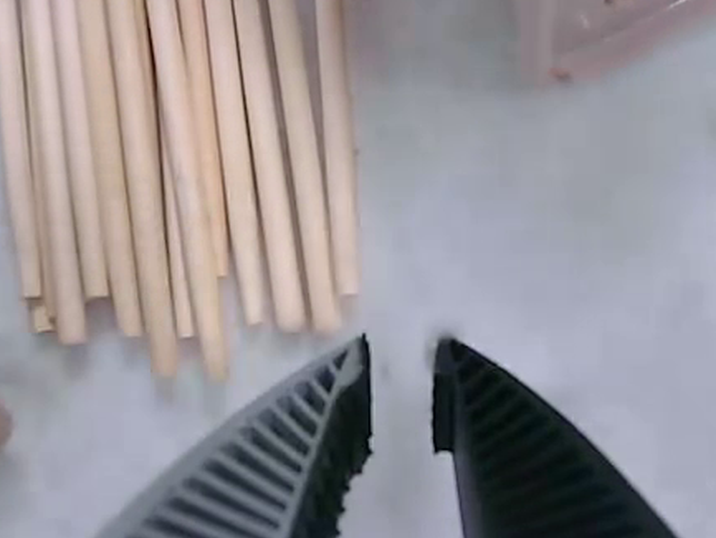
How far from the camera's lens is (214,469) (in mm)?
109

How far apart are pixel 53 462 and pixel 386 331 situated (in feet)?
0.282

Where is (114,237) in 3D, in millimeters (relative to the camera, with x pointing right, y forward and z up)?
(-56, 176, 7)

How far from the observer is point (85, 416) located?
0.187 meters

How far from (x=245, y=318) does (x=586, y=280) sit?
0.078 m

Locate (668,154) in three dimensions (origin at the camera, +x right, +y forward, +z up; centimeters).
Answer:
(6.7, 15.9, 2.5)

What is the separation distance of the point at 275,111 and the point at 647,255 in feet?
0.290

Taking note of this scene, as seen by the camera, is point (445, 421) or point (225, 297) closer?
point (445, 421)

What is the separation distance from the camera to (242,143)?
0.171 m

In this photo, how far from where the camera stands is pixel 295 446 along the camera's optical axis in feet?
0.372

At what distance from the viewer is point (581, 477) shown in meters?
0.091

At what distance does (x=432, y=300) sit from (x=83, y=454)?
0.299 feet

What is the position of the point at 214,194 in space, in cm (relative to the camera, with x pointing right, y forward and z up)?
(-3.3, 17.4, 1.7)

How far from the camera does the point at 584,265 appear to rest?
162mm

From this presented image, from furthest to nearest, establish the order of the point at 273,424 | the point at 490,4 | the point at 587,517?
the point at 490,4, the point at 273,424, the point at 587,517

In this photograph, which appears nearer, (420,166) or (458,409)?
(458,409)

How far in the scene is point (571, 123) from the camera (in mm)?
162

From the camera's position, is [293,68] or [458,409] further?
[293,68]

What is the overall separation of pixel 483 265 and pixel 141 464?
3.67 inches

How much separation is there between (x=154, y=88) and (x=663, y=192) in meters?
0.117

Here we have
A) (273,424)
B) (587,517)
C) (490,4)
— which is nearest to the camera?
(587,517)

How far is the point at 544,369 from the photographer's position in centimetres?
16.4

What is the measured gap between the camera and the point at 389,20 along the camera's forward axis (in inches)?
6.66
